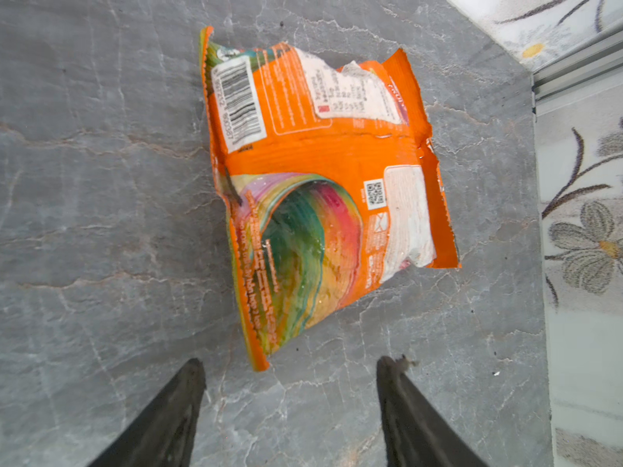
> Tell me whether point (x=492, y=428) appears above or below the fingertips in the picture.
Below.
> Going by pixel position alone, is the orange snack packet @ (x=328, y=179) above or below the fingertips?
Above.
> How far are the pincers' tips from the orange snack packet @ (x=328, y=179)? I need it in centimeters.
7.1 cm.
